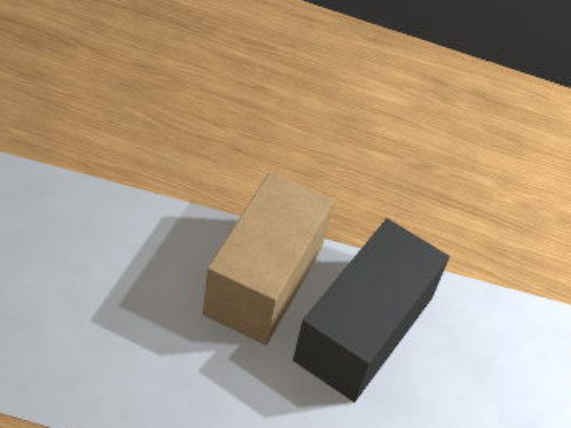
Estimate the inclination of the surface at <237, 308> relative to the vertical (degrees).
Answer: 0
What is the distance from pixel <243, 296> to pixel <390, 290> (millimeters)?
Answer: 136
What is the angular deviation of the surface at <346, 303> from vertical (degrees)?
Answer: 90
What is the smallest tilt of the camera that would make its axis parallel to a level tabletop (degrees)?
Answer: 53
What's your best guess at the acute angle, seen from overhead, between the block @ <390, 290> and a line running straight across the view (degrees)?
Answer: 55
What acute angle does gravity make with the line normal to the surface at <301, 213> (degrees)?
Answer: 0
